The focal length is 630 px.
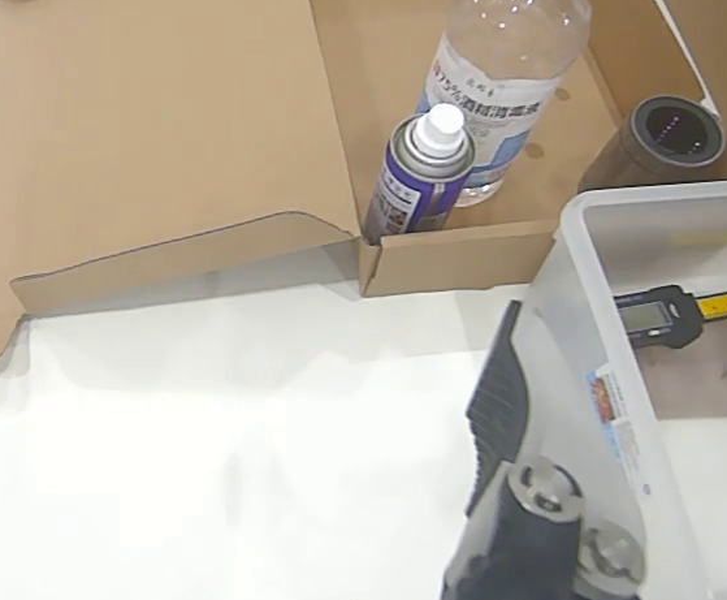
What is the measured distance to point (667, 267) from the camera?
1.376 ft

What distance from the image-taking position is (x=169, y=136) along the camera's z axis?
0.380 meters

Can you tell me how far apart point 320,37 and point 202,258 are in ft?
0.822

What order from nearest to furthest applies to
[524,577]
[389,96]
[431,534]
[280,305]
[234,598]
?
[524,577] → [234,598] → [431,534] → [280,305] → [389,96]

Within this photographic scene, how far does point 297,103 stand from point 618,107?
23.9cm

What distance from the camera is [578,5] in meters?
0.311

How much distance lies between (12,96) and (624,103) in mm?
438

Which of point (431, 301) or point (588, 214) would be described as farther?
point (431, 301)

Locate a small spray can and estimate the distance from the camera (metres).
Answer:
(418,169), 0.326 metres

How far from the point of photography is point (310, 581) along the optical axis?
0.328 m

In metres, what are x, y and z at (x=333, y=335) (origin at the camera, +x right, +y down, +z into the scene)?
(-0.018, 0.021, 0.385)

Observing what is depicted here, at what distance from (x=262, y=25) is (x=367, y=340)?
8.59 inches

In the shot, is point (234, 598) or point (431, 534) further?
point (431, 534)

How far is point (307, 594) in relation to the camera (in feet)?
1.067

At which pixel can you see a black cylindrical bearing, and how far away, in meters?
(671, 142), 0.402 meters

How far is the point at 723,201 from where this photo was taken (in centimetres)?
34.7

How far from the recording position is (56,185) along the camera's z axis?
37.6cm

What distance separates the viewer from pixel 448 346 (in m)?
0.394

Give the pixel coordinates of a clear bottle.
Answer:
(515, 40)

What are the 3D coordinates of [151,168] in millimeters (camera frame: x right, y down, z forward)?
(-130, -82, 372)
